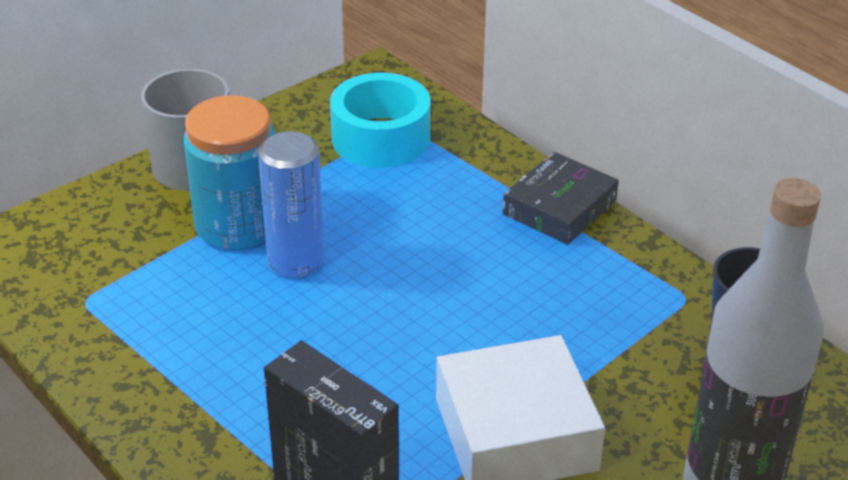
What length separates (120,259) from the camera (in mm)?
1315

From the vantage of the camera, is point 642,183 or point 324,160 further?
point 642,183

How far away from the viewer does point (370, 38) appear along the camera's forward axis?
3.383m

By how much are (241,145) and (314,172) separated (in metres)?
0.074

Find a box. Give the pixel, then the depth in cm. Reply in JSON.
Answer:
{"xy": [560, 197], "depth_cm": 134.7}

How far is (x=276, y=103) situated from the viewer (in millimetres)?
1515

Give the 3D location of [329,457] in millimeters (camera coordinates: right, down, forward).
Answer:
(-65, 150, 969)

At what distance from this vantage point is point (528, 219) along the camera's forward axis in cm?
134.9

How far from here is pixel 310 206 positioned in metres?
1.245

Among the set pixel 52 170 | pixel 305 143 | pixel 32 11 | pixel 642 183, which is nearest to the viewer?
pixel 305 143

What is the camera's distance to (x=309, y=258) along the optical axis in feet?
4.201

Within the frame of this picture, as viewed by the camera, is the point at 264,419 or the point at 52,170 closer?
the point at 264,419

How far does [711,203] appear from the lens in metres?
1.541

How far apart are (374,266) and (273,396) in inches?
13.51

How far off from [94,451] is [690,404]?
494 mm

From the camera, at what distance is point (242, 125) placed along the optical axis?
1.263 m

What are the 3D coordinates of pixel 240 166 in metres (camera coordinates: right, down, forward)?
(-0.165, -0.066, 1.259)

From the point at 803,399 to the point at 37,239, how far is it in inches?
28.83
